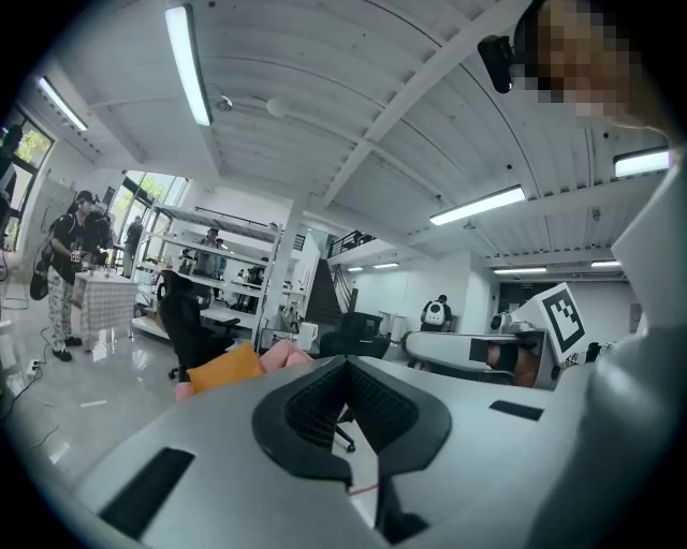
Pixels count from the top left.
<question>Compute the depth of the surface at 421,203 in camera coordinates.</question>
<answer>around 2.30 meters</answer>
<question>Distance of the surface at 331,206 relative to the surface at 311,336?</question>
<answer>around 2.37 meters</answer>
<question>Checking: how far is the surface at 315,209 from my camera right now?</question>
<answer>around 2.83 meters</answer>
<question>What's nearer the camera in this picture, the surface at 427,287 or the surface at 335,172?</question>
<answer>the surface at 335,172</answer>
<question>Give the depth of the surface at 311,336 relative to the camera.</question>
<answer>around 1.50 meters</answer>
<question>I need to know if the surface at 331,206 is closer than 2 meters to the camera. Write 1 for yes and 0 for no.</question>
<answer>0</answer>
